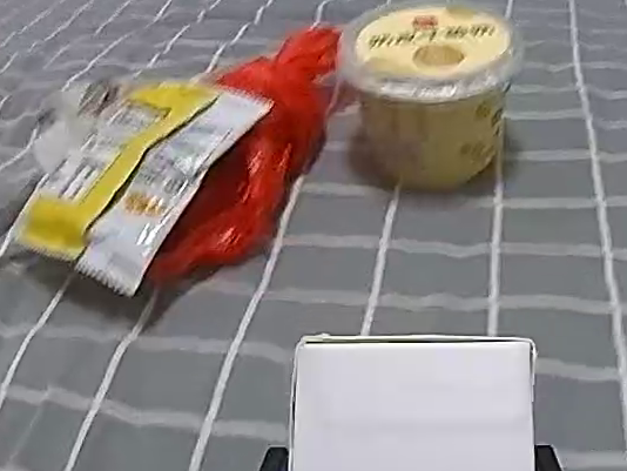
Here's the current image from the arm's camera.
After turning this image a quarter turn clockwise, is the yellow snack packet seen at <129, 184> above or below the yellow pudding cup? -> above
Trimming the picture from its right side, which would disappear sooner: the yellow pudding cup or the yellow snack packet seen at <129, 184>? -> the yellow pudding cup
